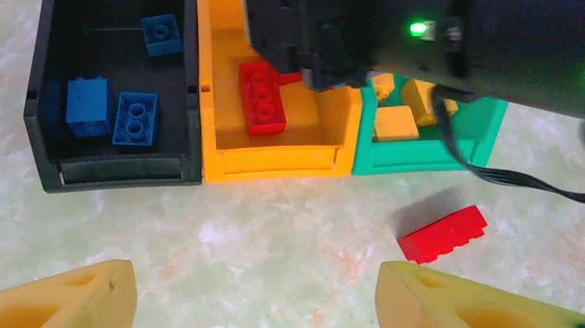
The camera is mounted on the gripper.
If the yellow brick at (393,123) is nudged a bit to the left in the camera view, does the horizontal gap between it and the blue brick at (137,123) shrink? Answer in JSON.
Answer:
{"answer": "yes"}
Of two statements, 'the yellow brick at (393,123) is left of the centre' and 'the yellow brick at (393,123) is right of the centre', which is false, the second or the first? Answer in JSON.
Answer:
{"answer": "the first"}
With columns numbered from the right edge, is the column shift that would bring the blue brick at (137,123) to the centre positive or negative? Answer in JSON.
Answer:
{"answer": "negative"}
